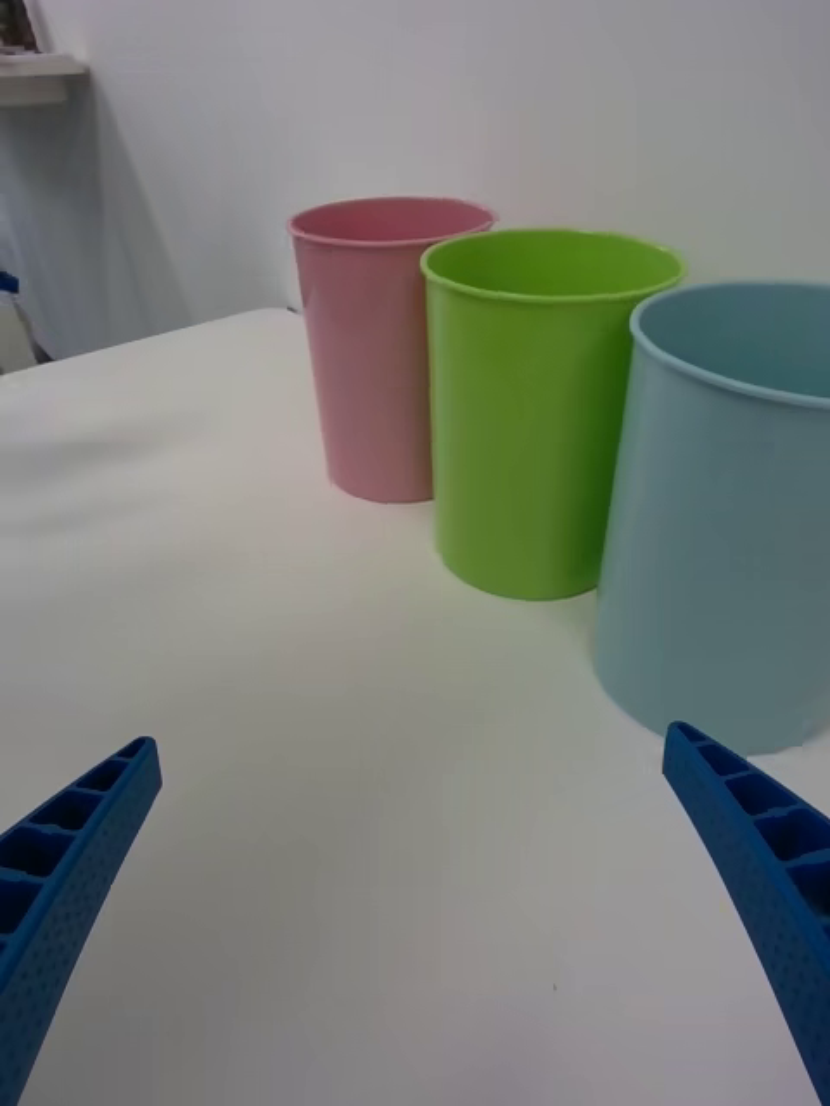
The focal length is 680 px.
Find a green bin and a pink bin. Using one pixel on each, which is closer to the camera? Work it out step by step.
Green bin: pixel (538, 434), depth ≈ 41.1 cm
Pink bin: pixel (383, 365), depth ≈ 52.1 cm
Comparison: 41.1 < 52.1
Closer to the camera: green bin
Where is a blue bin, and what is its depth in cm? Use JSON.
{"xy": [728, 521], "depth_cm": 30.6}
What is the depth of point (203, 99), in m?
0.972
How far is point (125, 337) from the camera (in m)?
1.670
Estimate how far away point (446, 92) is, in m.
0.621
